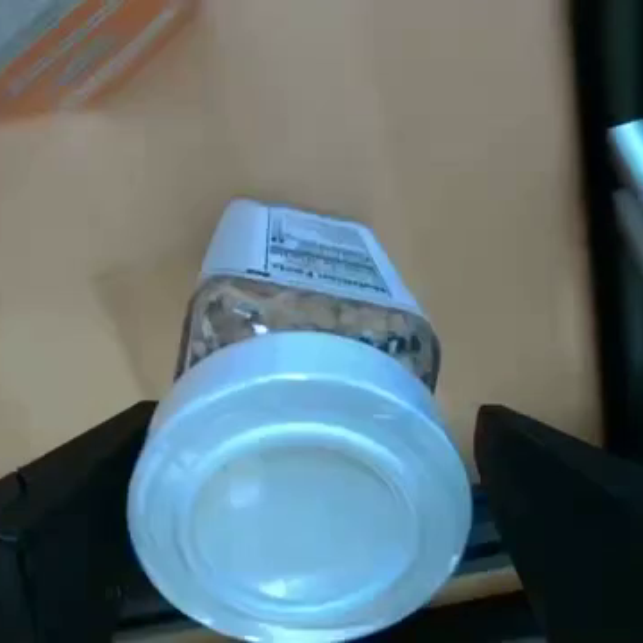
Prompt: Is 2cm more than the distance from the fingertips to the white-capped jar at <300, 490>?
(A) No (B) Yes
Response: (A)

